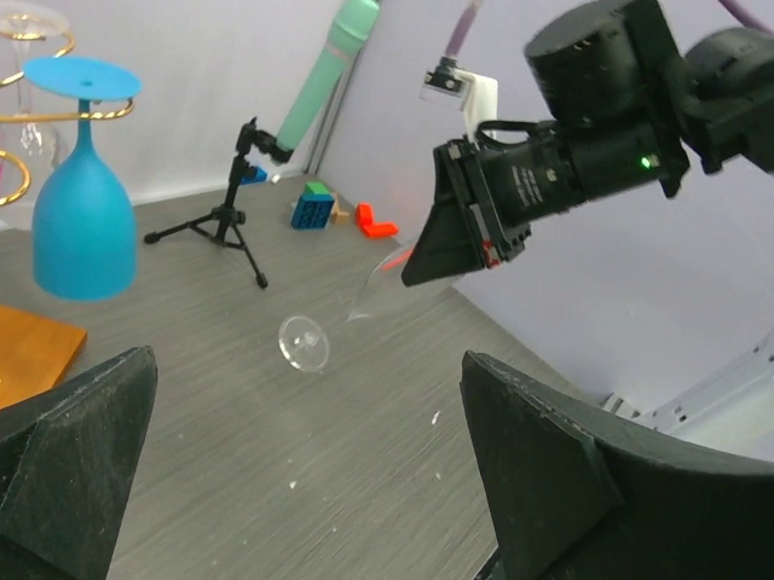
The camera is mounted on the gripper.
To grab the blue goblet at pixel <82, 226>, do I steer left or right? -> left
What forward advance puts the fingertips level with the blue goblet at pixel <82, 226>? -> ~20.4 centimetres
